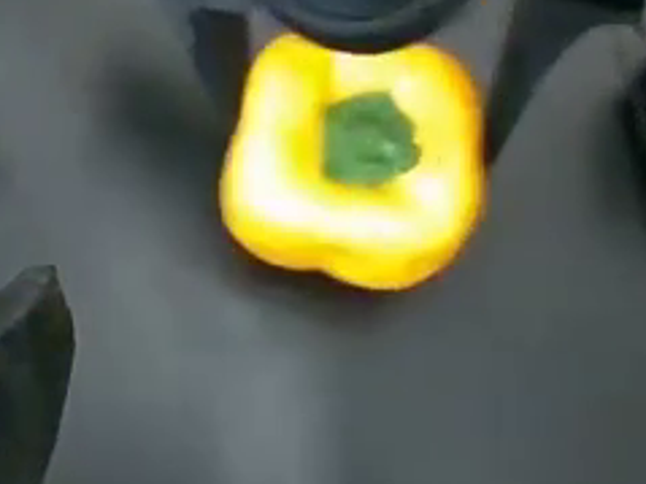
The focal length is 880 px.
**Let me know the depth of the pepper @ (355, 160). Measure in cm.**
That's 24 cm.

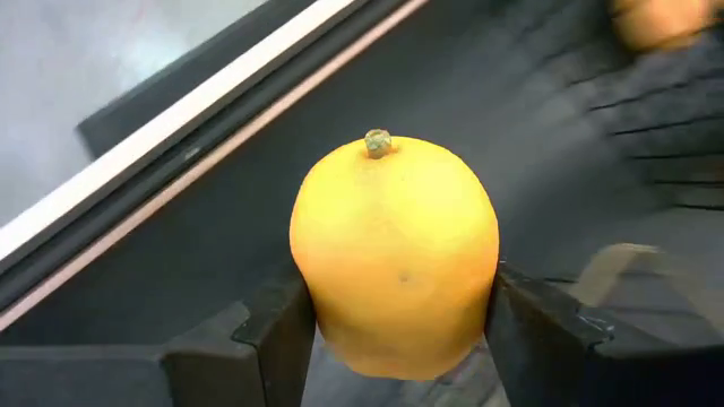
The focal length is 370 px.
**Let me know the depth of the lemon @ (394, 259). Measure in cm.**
That's 8 cm.

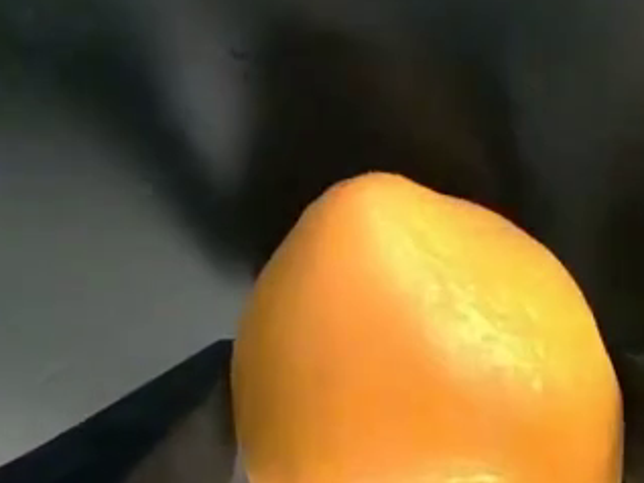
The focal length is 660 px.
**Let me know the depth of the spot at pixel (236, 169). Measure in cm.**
That's 10 cm.

